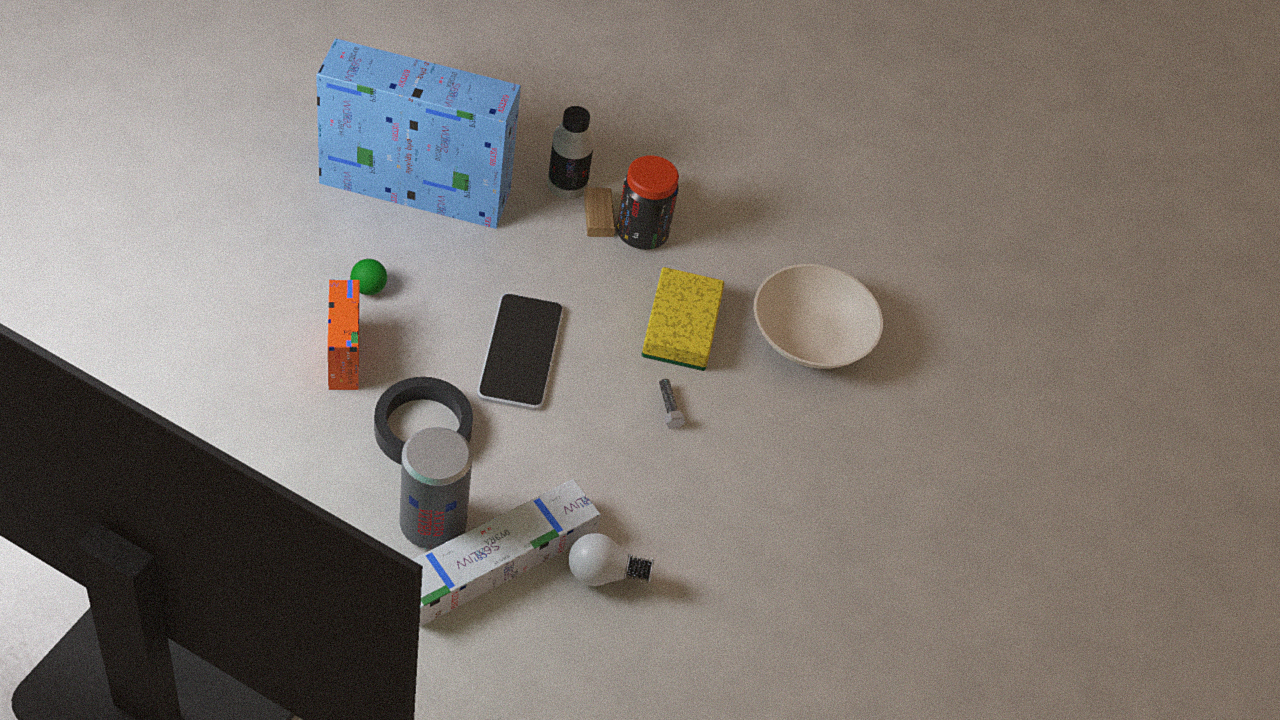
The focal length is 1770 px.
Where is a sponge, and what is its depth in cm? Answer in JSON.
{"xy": [683, 319], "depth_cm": 191.3}
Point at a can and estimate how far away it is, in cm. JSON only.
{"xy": [435, 486], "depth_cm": 164.1}
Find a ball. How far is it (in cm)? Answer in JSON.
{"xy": [369, 276], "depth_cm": 188.8}
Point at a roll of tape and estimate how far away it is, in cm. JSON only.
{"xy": [413, 393], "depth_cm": 183.0}
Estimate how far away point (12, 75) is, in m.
2.051
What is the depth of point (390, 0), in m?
2.211
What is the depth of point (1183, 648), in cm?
177.2
